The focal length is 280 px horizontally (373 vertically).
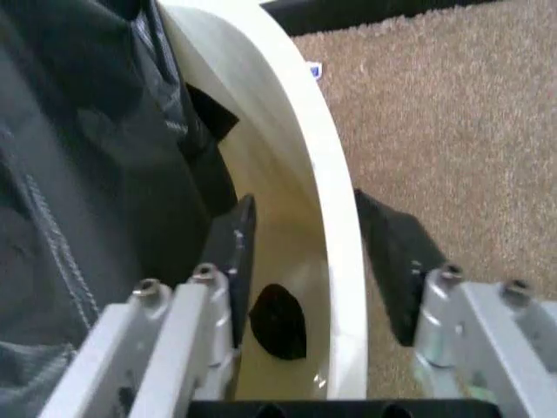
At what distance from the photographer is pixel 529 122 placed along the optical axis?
309 mm

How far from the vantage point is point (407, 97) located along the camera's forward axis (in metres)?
0.360

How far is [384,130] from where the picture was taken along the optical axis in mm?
363

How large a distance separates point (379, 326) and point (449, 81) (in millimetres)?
240

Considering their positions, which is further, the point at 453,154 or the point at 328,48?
the point at 328,48

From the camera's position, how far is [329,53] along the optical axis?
0.410m

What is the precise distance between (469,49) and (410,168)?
0.133 meters

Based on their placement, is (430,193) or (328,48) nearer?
(430,193)

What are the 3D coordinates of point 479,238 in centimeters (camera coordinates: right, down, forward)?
(22.1, 2.1, 30.6)

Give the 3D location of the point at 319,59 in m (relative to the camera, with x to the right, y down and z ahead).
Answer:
(0.064, -0.167, 0.414)

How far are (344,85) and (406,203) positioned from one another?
149 mm

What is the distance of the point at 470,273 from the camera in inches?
11.92

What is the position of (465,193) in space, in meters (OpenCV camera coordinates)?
(0.214, -0.015, 0.319)

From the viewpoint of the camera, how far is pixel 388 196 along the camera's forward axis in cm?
34.7

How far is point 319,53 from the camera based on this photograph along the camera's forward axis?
416mm

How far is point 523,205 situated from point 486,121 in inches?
3.17

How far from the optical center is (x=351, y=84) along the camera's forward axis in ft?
1.278

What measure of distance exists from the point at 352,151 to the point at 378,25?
14.2cm

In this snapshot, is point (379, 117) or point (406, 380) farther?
point (379, 117)

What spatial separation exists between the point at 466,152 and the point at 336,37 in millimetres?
209

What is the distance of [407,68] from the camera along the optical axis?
1.205ft
